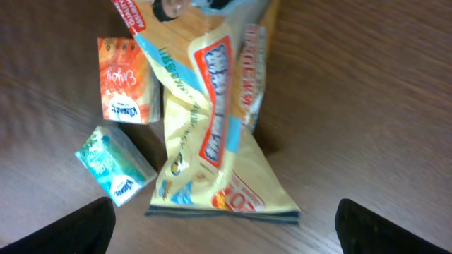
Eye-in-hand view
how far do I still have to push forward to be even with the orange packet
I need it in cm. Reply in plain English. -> Along where the gripper points, the separation between its tips and the orange packet is 12.5 cm.
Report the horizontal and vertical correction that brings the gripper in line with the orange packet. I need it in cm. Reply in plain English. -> Pointing the fingers straight at the orange packet calls for a shift of 8.3 cm left and 2.3 cm up.
